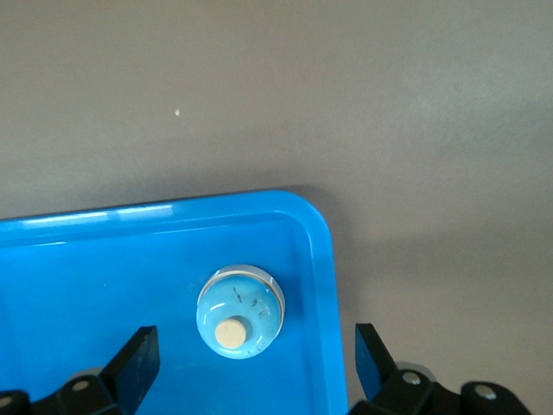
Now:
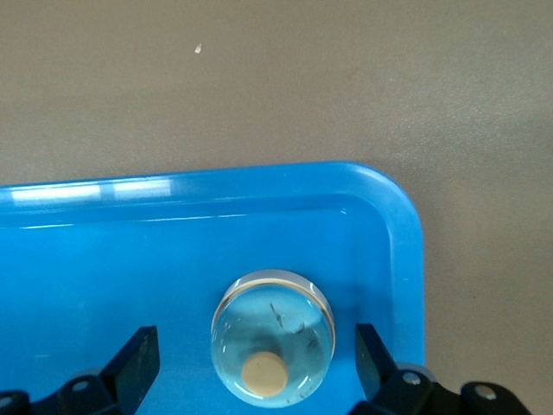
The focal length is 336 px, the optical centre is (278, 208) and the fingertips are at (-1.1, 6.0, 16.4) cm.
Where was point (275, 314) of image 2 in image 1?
[237, 294]
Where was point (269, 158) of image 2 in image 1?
[232, 187]
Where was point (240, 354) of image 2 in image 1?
[214, 322]
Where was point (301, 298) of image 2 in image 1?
[255, 283]
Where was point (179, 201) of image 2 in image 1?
[170, 220]
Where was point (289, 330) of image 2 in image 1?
[246, 304]
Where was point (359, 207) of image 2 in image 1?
[292, 220]
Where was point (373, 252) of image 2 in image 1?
[303, 250]
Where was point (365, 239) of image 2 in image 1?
[298, 240]
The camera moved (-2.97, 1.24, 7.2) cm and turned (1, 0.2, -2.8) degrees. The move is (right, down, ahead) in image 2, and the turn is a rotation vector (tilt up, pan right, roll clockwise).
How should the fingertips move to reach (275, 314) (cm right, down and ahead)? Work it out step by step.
In image 1: (237, 294)
Lens distortion: small
Without the rotation = (237, 294) rotated by (-1, -0.2, 2.8) degrees = (231, 298)
Shift in x = 231 - 275 = -44 px
Pixels from centre = 231 - 278 = -47 px
Depth = (focal length * move right - pixels from centre * move ahead) / shift = (336 * (-2.97) - (-47) * 7.2) / (-44) = (-997.92 - (-338.4)) / (-44) = -659.52 / (-44) = 15.0 cm
Right of the camera = (x - centre x) * depth / focal length = (275 - 278) * 15.0 / 336 = -0.1 cm
Down from the camera = (y - centre y) * depth / focal length = (314 - 208) * 15.0 / 336 = 4.7 cm
From the fingertips = (right, down, depth) - fingertips = (-0.1, 4.7, 15.0) - (-1.1, 6.0, 16.4) = (1.0, -1.3, -1.4) cm
Is that point where the fingertips would close? maybe
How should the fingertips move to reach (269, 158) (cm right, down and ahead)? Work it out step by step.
In image 1: (232, 187)
Lens distortion: small
Without the rotation = (232, 187) rotated by (-1, -0.2, 2.8) degrees = (232, 191)
Shift in x = 232 - 269 = -37 px
Pixels from centre = 232 - 278 = -46 px
Depth = (focal length * move right - pixels from centre * move ahead) / shift = (336 * (-2.97) - (-46) * 7.2) / (-37) = (-997.92 - (-331.2)) / (-37) = -666.72 / (-37) = 18.0 cm
Right of the camera = (x - centre x) * depth / focal length = (269 - 278) * 18.0 / 336 = -0.5 cm
Down from the camera = (y - centre y) * depth / focal length = (158 - 208) * 18.0 / 336 = -2.7 cm
From the fingertips = (right, down, depth) - fingertips = (-0.5, -2.7, 18.0) - (-1.1, 6.0, 16.4) = (0.6, -8.7, 1.6) cm
Is that point where the fingertips would close? no
